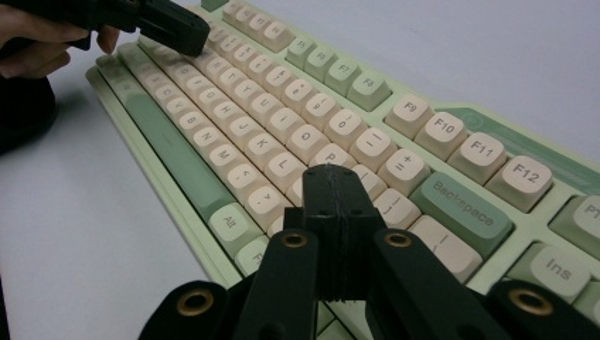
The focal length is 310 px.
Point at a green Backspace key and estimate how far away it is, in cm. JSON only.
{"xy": [460, 203], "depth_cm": 12.2}
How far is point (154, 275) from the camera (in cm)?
15.9
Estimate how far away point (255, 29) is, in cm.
22.0
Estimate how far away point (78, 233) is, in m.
0.182
